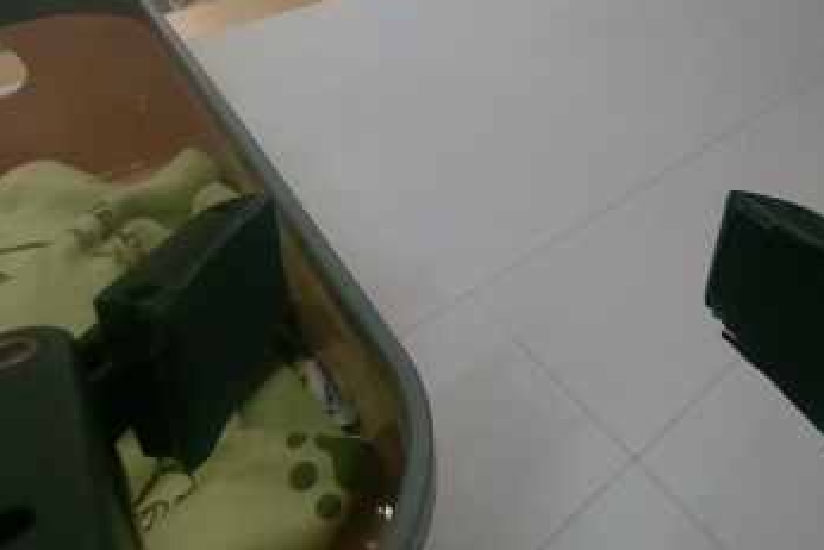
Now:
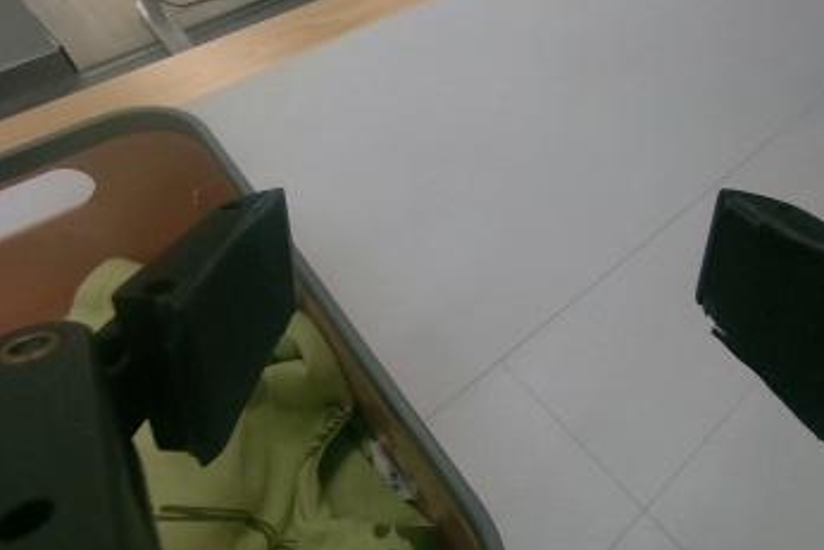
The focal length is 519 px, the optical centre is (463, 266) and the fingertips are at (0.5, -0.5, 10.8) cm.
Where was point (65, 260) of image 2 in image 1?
out of view
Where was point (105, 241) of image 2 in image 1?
[33, 139]
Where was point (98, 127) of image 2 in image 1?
out of view
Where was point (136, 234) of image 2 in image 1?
[71, 135]
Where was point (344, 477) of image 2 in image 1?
[267, 395]
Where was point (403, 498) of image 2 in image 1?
[338, 424]
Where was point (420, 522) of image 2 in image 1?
[349, 436]
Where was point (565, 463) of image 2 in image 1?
[542, 402]
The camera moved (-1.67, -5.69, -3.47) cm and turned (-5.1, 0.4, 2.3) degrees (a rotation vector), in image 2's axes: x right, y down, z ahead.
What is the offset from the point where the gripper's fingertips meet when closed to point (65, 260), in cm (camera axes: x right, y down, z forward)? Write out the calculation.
Match in image 1: out of view, so can't triangulate
Depth by eye ≈ 26.0 cm
Right of the camera ≈ -20.2 cm
Down from the camera ≈ -0.3 cm
From the fingertips = (right, down, depth) - fingertips = (-20.2, -0.3, 26.0) - (0.5, -0.5, 10.8) = (-20.7, 0.2, 15.2) cm
Between the fingers? no
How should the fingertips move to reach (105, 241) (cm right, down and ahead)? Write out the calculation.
Match in image 1: (33, 139)
Lens distortion: small
With the camera's turn undone = (33, 139) rotated by (5.1, -0.4, -2.3) degrees = (10, 106)
Disparity in y = 106 - 241 = -135 px
Pixels from centre = 106 - 266 = -160 px
Depth = (focal length · move down - pixels from centre · move ahead) / disparity = (519 · (-5.69) - (-160) · (-3.47)) / (-135) = (-2953.11 - 555.2) / (-135) = -3508.31 / (-135) = 26.0 cm
Right of the camera ≈ -18.2 cm
Down from the camera ≈ -1.3 cm
From the fingertips = (right, down, depth) - fingertips = (-18.2, -1.3, 26.0) - (0.5, -0.5, 10.8) = (-18.7, -0.8, 15.2) cm
Between the fingers? no
